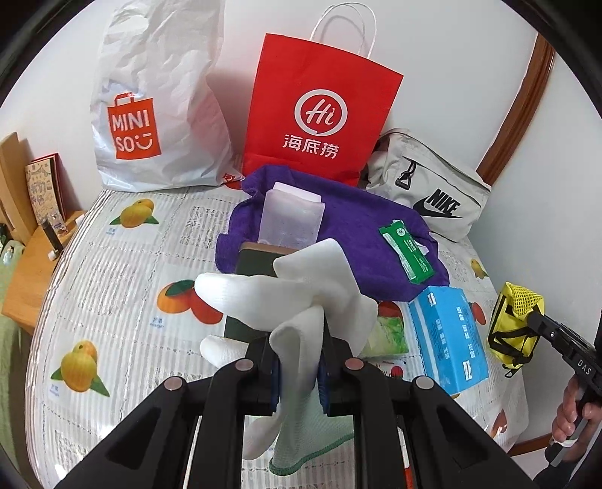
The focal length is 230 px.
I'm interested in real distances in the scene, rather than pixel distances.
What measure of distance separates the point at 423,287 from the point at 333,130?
29.0 centimetres

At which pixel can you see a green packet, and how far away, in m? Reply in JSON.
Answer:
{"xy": [406, 248], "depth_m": 0.384}

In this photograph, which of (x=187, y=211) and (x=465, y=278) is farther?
(x=465, y=278)

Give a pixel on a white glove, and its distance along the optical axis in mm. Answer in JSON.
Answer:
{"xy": [301, 297], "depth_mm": 96}

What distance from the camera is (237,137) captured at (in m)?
0.416

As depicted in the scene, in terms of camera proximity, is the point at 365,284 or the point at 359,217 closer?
the point at 365,284

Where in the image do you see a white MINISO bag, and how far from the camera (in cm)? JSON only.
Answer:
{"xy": [151, 113], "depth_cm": 20.3}

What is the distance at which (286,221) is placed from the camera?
31.7cm

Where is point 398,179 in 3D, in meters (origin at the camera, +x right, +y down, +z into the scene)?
(0.207, -0.168, 0.421)

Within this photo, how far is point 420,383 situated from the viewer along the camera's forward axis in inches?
2.47

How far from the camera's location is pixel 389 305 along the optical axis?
318 mm

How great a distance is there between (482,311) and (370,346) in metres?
0.342

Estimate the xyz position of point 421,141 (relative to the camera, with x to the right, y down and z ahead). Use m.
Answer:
(0.256, -0.247, 0.381)

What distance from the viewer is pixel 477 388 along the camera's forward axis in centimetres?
25.4

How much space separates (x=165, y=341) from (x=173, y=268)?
0.095 meters

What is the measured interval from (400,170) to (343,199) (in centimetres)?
14.5

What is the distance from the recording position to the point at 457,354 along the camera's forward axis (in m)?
0.224

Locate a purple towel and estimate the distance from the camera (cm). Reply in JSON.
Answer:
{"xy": [354, 230], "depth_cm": 39.3}

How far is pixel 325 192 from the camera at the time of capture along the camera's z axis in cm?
42.0

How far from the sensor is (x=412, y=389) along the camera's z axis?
6.3 centimetres

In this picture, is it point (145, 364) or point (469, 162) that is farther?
point (469, 162)

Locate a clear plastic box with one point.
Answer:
(292, 220)
